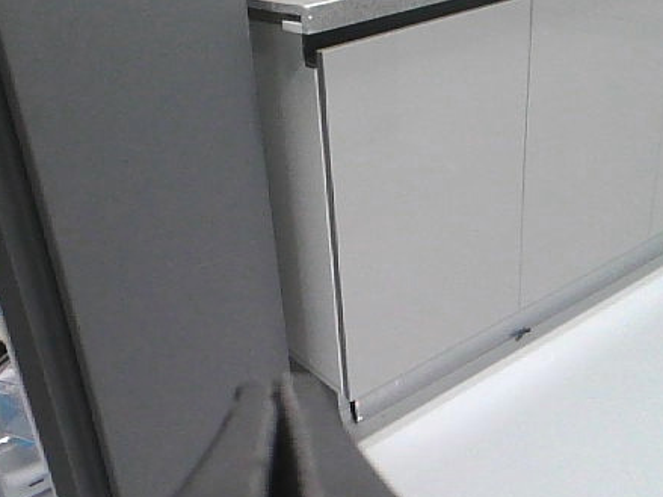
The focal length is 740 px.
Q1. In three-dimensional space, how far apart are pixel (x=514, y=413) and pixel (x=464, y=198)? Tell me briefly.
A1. About 0.40 metres.

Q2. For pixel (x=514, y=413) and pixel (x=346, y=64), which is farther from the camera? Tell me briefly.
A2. That's pixel (x=514, y=413).

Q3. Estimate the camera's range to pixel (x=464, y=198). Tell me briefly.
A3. Estimated at 1.39 metres.

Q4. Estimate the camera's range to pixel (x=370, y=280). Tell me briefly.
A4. Around 1.29 metres.

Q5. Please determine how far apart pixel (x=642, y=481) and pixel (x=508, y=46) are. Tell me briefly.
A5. The distance is about 0.76 metres.

